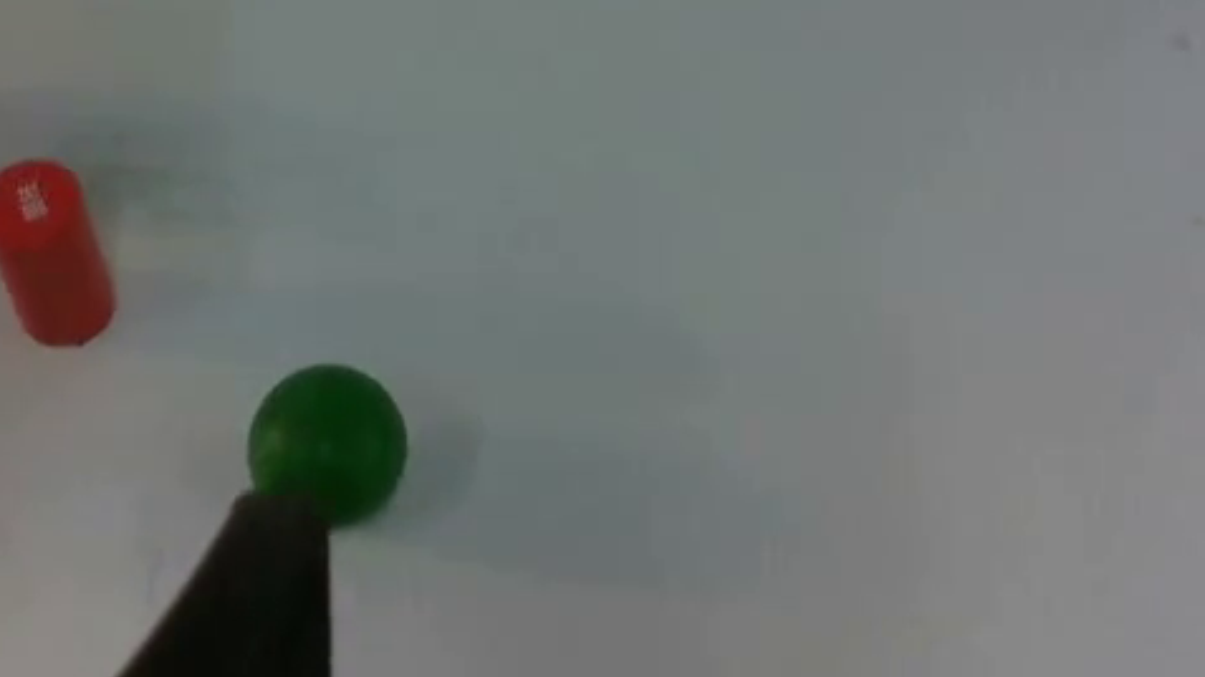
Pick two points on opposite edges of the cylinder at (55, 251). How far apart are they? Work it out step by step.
Physical span ≈ 2.7 cm
Edge pixels: (1, 269), (95, 238)
Span in pixels = √((95 − 1)² + (269 − 238)²) = 99 px
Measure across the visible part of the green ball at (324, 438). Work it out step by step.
Physical span ≈ 4.3 cm
Edge pixels: (258, 408), (401, 473)
Span in pixels = √((401 − 258)² + (473 − 408)²) = 157 px
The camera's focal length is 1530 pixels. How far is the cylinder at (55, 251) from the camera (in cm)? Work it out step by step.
Depth = focal length × physical span ÷ span in pixels = 1530 × 2.7 ÷ 99 = 41.7 cm
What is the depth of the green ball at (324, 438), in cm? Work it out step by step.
Depth = focal length × physical span ÷ span in pixels = 1530 × 4.3 ÷ 157 = 41.9 cm
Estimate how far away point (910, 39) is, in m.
0.54
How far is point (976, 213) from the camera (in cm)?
49.6
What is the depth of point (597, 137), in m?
0.51
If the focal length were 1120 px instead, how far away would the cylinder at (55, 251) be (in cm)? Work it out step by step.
Depth = focal length × physical span ÷ span in pixels = 1120 × 2.7 ÷ 99 = 30.5 cm
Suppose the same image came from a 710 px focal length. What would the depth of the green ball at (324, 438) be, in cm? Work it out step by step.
Depth = focal length × physical span ÷ span in pixels = 710 × 4.3 ÷ 157 = 19.4 cm
